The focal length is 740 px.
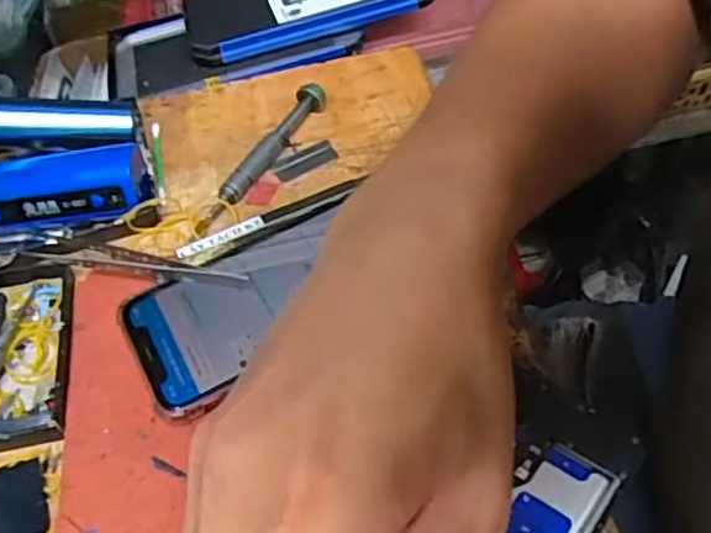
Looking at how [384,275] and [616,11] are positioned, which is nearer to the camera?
[384,275]

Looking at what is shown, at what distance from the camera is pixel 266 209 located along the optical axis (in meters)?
0.40

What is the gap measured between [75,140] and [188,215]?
0.08 m

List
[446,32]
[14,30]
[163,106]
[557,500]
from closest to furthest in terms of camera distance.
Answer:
[557,500]
[163,106]
[446,32]
[14,30]

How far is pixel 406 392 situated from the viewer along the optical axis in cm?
17.1

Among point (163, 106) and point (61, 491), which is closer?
point (61, 491)

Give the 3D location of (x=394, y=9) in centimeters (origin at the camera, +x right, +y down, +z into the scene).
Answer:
(2.6, -17.4, 50.1)

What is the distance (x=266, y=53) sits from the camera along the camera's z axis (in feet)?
1.63

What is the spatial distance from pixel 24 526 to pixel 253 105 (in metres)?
0.27

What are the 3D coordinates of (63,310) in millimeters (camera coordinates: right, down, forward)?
(-149, 22, 369)

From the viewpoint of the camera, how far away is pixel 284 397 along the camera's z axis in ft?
0.57

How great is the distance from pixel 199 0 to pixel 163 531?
39.3cm

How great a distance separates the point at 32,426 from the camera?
0.32 meters

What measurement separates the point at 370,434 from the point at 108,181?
270 millimetres

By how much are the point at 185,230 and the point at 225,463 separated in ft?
0.83

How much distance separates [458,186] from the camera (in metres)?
0.22

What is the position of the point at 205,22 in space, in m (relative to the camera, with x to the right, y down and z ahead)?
(-0.112, -0.182, 0.545)

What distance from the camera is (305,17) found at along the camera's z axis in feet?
1.61

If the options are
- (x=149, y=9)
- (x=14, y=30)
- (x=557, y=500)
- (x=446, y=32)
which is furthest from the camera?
(x=14, y=30)

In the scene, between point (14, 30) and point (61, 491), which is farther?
point (14, 30)

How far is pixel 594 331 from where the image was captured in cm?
53.4

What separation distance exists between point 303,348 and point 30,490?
0.634 feet

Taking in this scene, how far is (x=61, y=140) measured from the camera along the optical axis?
0.41m
